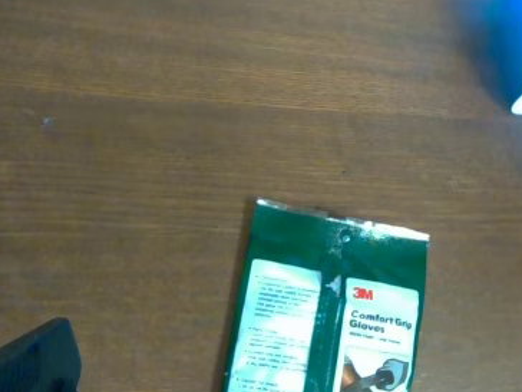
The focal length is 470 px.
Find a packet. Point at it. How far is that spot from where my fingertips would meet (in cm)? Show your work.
Where the fingertips would meet: at (306, 342), depth ≈ 9.5 cm
Packet: at (330, 303), depth ≈ 34.1 cm
Forward = object depth - fingertip depth = 34.1 - 9.5 = 24.6 cm
Right of the fingertips ≈ 1.5 cm
Down from the fingertips ≈ 5.8 cm
Straight-line distance = sqrt(forward^2 + right^2 + down^2) = sqrt(24.6^2 + 1.5^2 + 5.8^2) = 25.3 cm
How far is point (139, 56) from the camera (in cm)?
36.5
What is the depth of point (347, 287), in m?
0.346
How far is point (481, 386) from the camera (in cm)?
35.2
